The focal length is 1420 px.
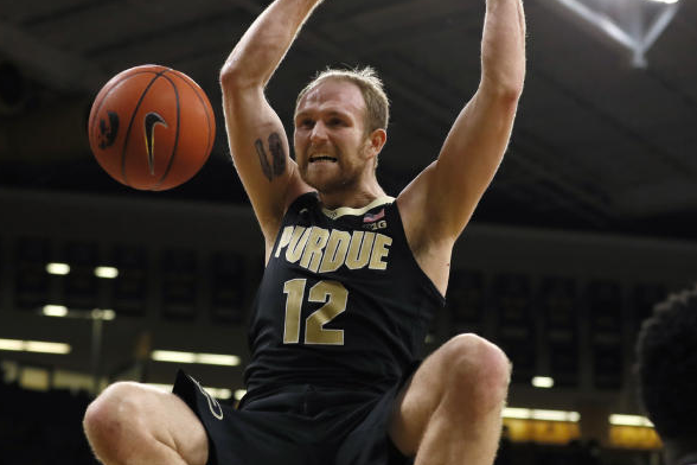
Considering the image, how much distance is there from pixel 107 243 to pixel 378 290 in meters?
15.6

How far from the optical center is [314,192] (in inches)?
176

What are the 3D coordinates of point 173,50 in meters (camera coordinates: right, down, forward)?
(-1.93, -2.01, 15.67)

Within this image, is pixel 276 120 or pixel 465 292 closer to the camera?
pixel 276 120

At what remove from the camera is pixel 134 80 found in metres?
4.86

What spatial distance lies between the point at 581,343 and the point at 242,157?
16.0m

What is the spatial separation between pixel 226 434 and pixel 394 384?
0.52 metres

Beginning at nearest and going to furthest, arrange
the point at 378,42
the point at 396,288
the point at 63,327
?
the point at 396,288
the point at 378,42
the point at 63,327

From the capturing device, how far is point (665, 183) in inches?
741

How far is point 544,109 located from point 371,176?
41.5ft

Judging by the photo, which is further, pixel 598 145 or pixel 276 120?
pixel 598 145

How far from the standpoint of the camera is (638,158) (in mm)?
18151

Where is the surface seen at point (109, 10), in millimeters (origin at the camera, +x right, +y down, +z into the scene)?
(-2512, -2337, 14916)

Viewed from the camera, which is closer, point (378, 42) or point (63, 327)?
point (378, 42)

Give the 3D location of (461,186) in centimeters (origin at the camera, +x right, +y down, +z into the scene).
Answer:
(33, -13, 413)

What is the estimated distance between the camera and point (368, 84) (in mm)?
4432

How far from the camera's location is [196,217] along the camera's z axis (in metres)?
19.8

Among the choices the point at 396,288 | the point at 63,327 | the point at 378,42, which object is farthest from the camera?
the point at 63,327

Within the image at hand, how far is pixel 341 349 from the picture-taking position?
402 centimetres

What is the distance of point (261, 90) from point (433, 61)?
11299 mm

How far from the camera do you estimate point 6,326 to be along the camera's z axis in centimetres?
1865

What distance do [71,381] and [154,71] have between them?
46.2ft

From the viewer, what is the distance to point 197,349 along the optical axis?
19104 millimetres
